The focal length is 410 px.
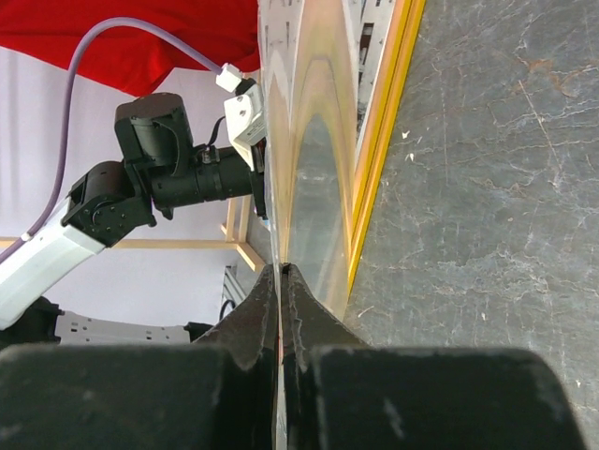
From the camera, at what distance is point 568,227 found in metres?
0.252

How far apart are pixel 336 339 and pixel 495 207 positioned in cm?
26.1

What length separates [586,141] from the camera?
245 millimetres

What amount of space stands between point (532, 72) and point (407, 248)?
0.174m

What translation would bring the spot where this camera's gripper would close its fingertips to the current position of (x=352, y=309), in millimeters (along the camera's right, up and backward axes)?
(67, -80, -319)

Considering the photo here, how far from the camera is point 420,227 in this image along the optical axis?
0.371 m

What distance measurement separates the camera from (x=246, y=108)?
359 millimetres

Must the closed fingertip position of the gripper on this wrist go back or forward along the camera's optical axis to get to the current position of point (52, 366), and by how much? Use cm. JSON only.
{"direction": "back", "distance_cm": 11.7}

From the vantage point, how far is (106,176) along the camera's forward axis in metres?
0.417

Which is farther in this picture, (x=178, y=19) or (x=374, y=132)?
(x=178, y=19)

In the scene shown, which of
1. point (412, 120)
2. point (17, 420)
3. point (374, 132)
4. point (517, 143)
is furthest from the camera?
point (374, 132)

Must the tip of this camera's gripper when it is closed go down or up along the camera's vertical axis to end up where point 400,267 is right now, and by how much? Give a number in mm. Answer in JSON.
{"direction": "down", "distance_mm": 24}

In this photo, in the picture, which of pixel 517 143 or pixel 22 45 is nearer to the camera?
pixel 517 143

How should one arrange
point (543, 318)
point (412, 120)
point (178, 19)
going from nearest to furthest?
1. point (543, 318)
2. point (412, 120)
3. point (178, 19)

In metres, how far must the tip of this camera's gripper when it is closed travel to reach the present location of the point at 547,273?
0.201

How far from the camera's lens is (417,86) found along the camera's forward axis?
382 millimetres

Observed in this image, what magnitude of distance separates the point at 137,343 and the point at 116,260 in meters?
0.359

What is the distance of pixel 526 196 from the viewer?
278mm

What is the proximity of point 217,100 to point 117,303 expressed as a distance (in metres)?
0.507

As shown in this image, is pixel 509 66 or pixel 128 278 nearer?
pixel 509 66

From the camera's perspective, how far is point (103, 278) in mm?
881

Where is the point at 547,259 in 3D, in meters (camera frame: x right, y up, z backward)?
(0.159, -0.022, -0.263)

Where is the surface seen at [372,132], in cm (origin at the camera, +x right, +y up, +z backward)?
(7.4, 9.4, -41.6)

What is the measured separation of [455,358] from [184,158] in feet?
1.303

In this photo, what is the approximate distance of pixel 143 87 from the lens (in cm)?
57.4

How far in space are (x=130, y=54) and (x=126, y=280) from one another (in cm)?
53.1

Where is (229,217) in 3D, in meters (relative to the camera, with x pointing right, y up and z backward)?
(-0.144, 0.014, -0.827)
